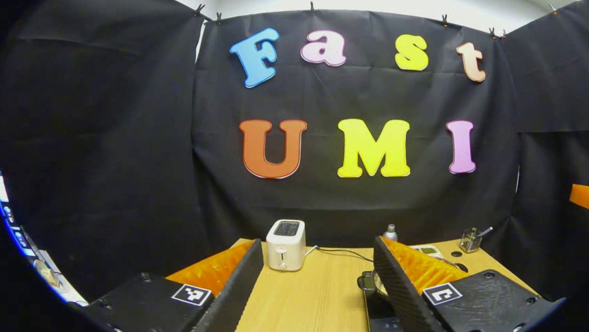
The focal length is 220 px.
**Question:** Work out how far pixel x=365, y=312 is from the camera's viewpoint. (in cm)
**Answer:** ~43.7 centimetres.

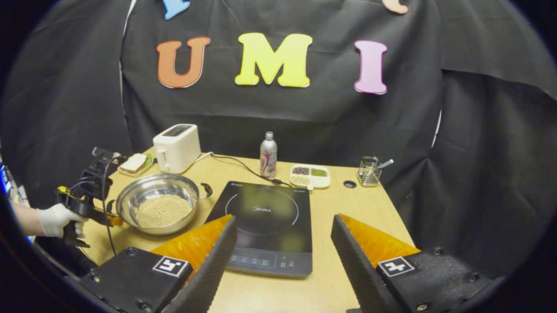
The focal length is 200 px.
**Question:** Work out how far the pot near x=158, y=209 is from the camera's viewpoint. (in cm)
**Answer:** ~48.2 centimetres.

